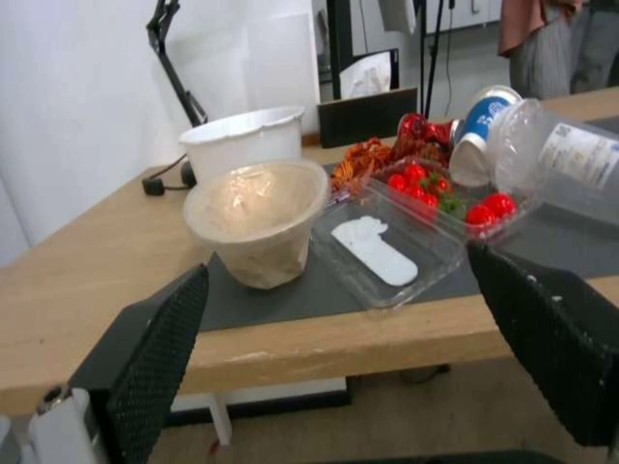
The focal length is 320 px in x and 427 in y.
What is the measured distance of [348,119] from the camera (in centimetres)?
71.0

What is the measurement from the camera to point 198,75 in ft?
2.59

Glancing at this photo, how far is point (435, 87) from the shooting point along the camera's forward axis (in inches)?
110.76

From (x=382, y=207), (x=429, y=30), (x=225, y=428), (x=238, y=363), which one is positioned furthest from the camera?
(x=429, y=30)

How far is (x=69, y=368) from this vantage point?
0.26m

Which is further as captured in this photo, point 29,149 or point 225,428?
point 225,428

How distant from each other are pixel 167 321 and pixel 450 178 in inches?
15.57

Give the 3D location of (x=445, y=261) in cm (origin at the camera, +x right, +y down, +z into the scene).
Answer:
(12.3, 1.7, 29.0)

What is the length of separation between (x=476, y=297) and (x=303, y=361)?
0.14m

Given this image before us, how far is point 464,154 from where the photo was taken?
0.41m

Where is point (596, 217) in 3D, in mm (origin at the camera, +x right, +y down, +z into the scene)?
(279, -15, 307)

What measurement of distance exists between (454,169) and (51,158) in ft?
3.35

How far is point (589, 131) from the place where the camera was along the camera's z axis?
0.30 m

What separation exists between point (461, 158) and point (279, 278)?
283 mm

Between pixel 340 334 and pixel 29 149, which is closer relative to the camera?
pixel 340 334

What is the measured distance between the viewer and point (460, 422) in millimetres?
1009

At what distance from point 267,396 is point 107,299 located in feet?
2.83

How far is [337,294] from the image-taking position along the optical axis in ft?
0.93

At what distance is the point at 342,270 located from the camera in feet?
1.00

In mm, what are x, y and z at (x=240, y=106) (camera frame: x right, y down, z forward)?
(-186, -255, 815)

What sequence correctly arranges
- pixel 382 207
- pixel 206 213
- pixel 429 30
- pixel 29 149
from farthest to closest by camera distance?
pixel 429 30, pixel 29 149, pixel 382 207, pixel 206 213

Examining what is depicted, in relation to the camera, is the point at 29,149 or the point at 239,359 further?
the point at 29,149

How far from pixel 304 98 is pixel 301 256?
1.788ft
